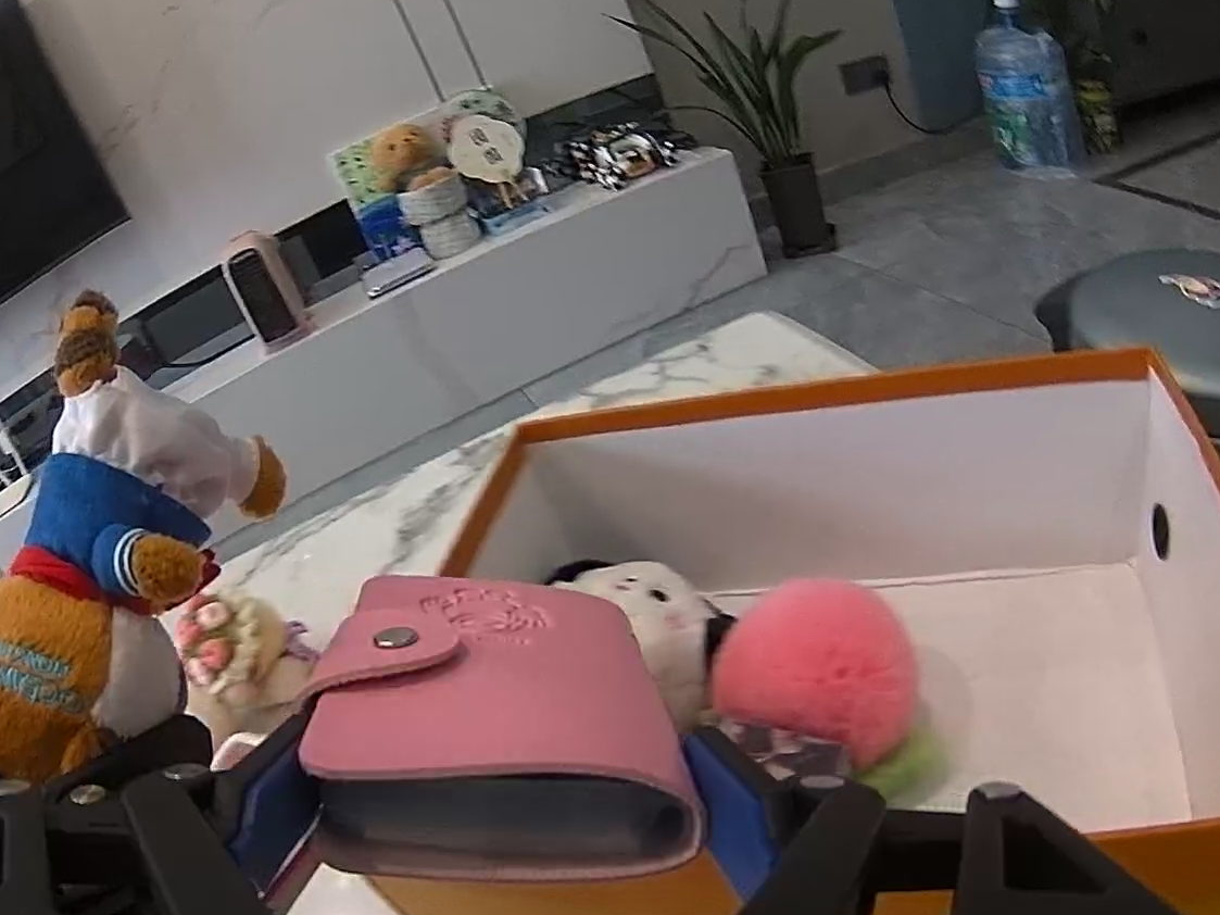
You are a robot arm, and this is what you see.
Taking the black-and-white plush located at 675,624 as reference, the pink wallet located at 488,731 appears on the left side in the photo.
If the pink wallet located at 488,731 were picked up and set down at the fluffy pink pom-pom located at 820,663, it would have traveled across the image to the right.
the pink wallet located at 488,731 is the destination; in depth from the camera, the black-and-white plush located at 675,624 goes closer
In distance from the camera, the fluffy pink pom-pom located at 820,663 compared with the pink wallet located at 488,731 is farther.
